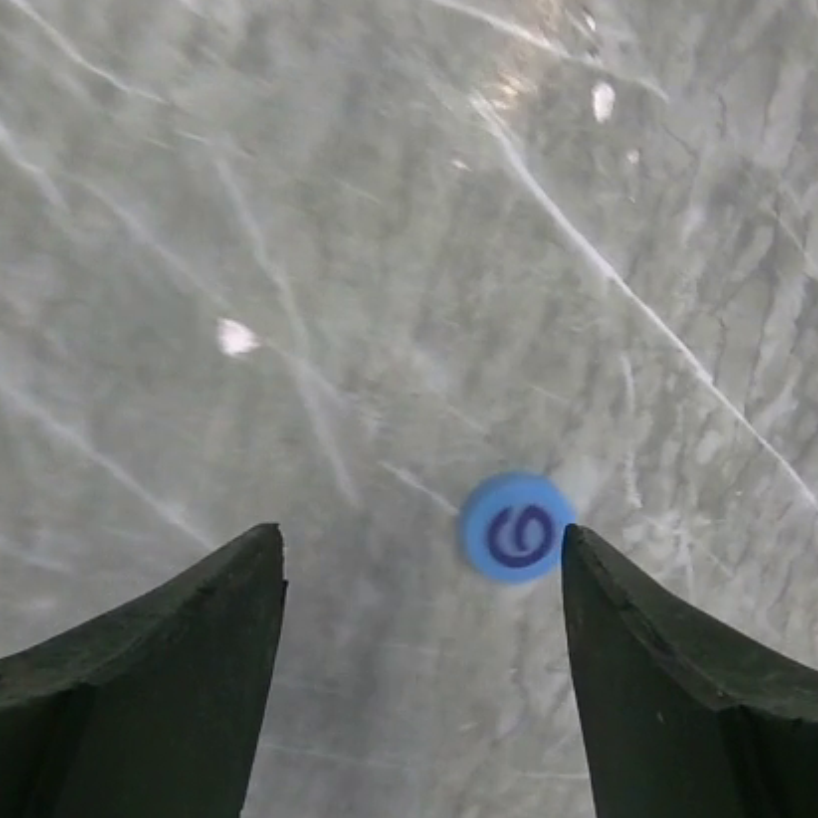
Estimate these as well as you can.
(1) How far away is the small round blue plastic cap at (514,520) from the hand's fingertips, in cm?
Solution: Approx. 7.6 centimeters
